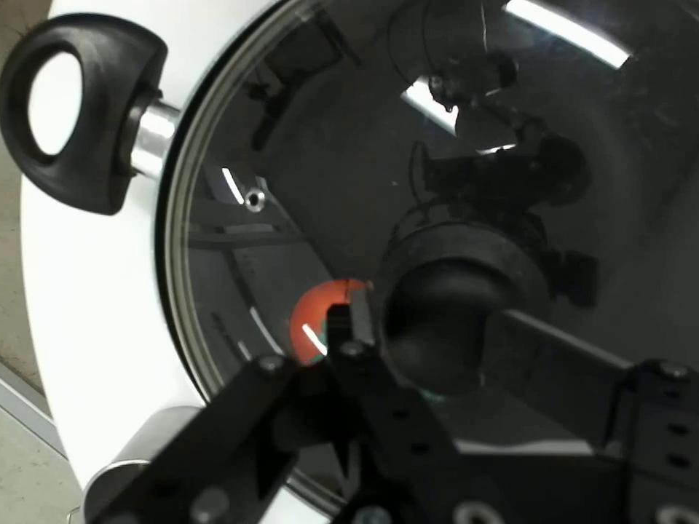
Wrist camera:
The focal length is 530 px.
* **camera-to-point column 674, row 450 distance:** 3.5 inches
* **relative depth point column 36, row 41 wrt point column 237, row 444:** 3.9 inches
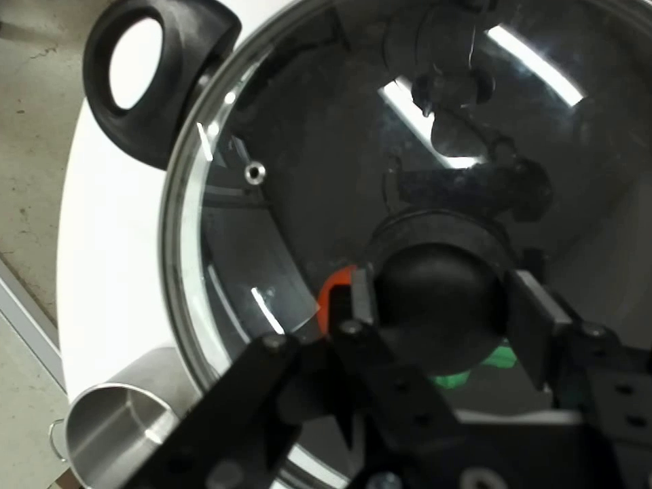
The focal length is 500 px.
* **camera-to-black lid knob at column 441, row 305 distance:** 6.4 inches
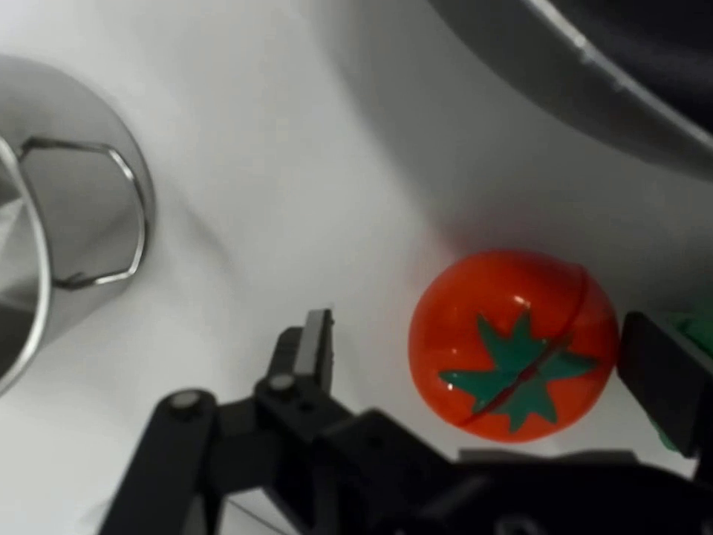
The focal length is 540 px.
* **camera-to-point column 439, row 270 distance:** 7.3 inches
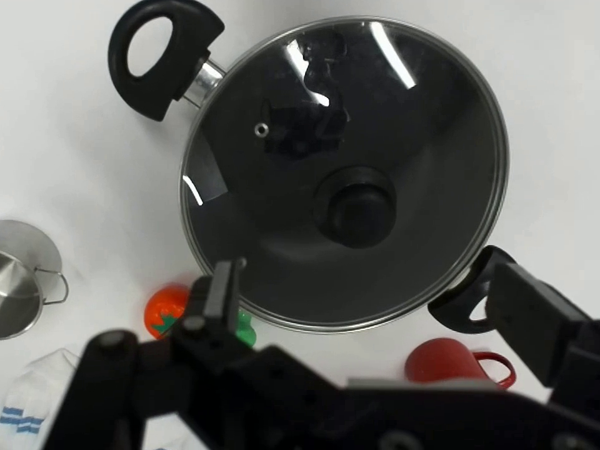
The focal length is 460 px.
* **camera-to-tomato at column 165, row 307 distance:** 17.5 inches
